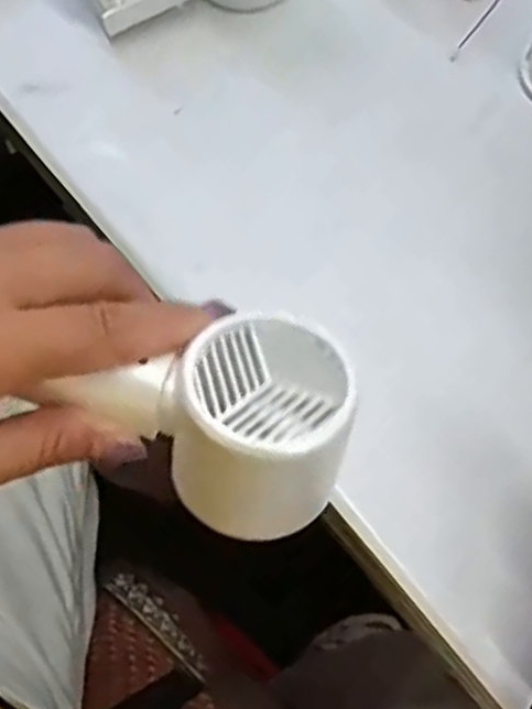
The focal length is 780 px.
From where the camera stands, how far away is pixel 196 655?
53.6 centimetres

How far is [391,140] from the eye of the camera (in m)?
0.389

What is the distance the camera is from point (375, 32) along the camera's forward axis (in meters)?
0.414

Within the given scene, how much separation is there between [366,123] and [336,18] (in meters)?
0.068

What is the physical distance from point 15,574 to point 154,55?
12.76 inches

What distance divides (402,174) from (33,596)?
0.346m

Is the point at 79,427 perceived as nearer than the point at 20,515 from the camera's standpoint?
Yes

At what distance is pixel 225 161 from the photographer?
389 mm

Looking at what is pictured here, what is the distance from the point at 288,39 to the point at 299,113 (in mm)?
47

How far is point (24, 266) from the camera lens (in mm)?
238

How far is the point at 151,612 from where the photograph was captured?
55.1cm

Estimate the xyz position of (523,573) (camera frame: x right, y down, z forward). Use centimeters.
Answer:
(10.1, 8.6, 30.3)

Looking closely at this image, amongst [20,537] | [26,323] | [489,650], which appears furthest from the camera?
[20,537]

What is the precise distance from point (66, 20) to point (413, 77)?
0.594 feet

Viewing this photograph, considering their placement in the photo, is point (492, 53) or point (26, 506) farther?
point (26, 506)

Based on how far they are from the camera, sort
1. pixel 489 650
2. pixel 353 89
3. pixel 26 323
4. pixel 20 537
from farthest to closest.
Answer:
1. pixel 20 537
2. pixel 353 89
3. pixel 489 650
4. pixel 26 323

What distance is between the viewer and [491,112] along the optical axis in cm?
39.6

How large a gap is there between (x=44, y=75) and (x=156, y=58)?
0.058m

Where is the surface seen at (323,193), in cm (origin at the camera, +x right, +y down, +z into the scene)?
(2.8, -7.8, 38.2)

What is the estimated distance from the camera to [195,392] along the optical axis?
23.9 centimetres

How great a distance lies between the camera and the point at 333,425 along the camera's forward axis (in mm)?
236

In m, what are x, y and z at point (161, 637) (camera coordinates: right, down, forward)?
(-0.073, 0.199, 0.539)

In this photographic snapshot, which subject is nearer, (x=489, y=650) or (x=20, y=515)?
(x=489, y=650)
